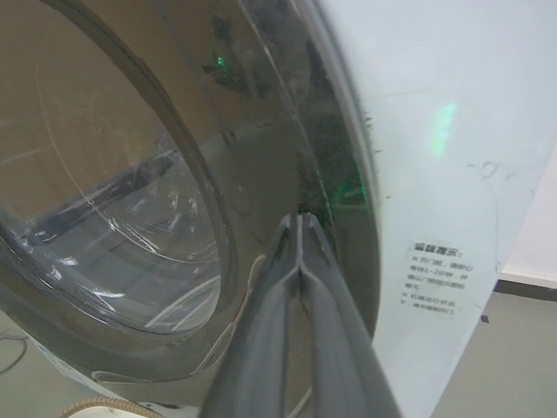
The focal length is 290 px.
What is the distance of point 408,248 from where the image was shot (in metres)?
0.145

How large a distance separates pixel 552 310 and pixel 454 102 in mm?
862

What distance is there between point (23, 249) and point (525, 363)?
0.875 metres

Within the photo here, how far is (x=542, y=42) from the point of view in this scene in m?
0.088

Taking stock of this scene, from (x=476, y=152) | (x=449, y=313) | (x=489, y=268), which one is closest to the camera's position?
(x=476, y=152)

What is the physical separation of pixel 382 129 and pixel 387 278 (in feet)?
0.279

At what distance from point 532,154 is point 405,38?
6.9 centimetres

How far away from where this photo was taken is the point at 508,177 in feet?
0.370

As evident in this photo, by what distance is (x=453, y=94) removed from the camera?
0.345ft

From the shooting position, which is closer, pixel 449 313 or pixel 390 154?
pixel 390 154

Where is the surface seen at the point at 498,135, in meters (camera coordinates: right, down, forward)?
(0.088, -0.029, 0.107)

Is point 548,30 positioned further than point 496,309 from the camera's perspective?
No

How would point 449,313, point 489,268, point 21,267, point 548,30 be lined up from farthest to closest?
1. point 21,267
2. point 449,313
3. point 489,268
4. point 548,30

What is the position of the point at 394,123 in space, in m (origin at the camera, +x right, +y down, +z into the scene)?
(0.049, -0.036, 0.118)

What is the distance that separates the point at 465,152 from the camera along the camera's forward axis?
0.372ft

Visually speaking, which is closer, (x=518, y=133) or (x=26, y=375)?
(x=518, y=133)

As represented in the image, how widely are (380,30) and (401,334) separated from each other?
172 mm

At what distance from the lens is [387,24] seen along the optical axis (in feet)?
0.333

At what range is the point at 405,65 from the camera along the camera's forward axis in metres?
0.106

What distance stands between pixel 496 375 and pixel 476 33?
0.699 m

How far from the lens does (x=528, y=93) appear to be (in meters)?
0.097

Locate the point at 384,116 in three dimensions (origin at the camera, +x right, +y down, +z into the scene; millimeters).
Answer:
(45, -39, 118)

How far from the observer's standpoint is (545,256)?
2.032 feet
